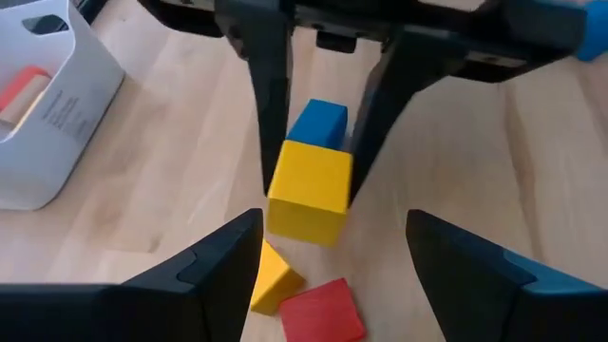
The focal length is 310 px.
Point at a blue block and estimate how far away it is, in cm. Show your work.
Position in the image: (318, 123)
Endpoints: (297, 118), (346, 128)
Apparent span = √((346 − 297)² + (128 − 118)²) = 50 px
Physical span ≈ 3.5 cm
Distance = focal length × physical span / apparent span = 310 × 3.5 / 50 = 21.7 cm
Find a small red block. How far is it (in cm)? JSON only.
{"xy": [323, 309], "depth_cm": 15.4}
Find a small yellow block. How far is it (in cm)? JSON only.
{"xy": [273, 275], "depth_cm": 16.0}
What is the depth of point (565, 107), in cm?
19.7
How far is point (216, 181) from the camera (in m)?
0.24
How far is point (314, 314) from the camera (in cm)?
15.4
